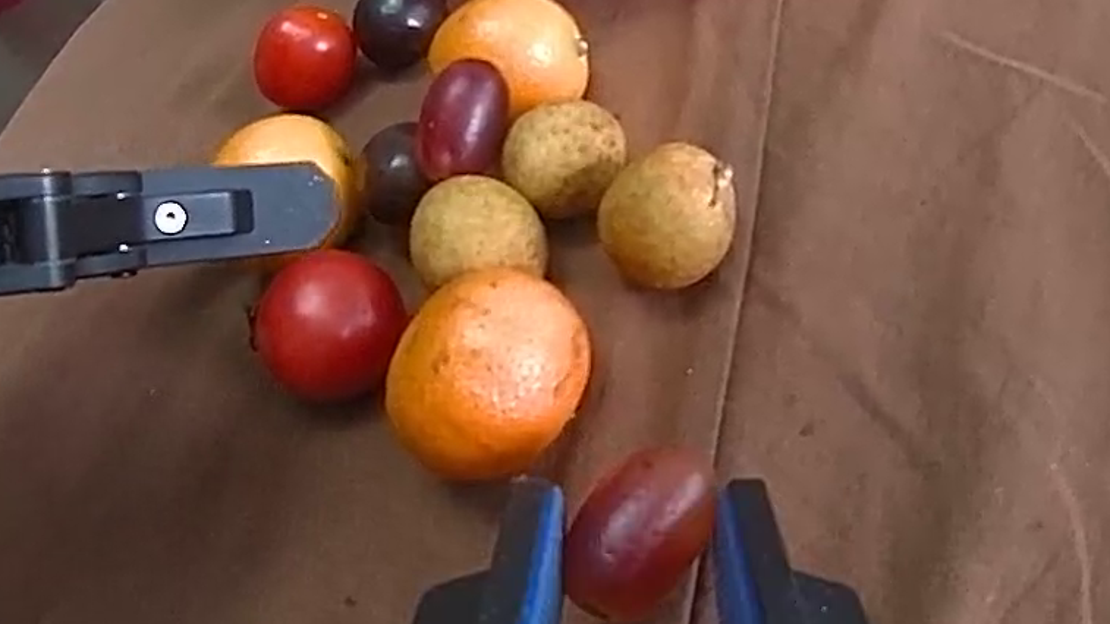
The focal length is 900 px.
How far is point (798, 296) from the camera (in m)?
0.164
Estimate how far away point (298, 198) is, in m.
0.178
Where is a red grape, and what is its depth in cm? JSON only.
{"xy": [641, 533], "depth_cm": 12.4}
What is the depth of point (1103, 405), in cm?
13.1
